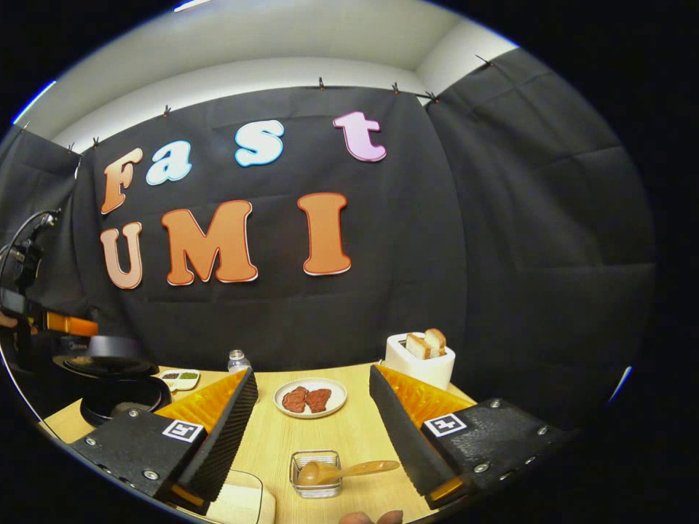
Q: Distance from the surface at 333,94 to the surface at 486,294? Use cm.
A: Approx. 113.2cm.
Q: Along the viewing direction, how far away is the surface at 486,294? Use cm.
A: Approx. 79.2cm.
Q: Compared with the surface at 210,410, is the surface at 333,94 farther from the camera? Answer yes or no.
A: Yes.
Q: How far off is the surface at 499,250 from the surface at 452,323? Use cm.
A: Approx. 38.1cm.
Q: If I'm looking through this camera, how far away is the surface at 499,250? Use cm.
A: Approx. 75.2cm.
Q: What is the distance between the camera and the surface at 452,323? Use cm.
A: Approx. 87.9cm.
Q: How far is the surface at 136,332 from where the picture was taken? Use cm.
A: Approx. 63.4cm.
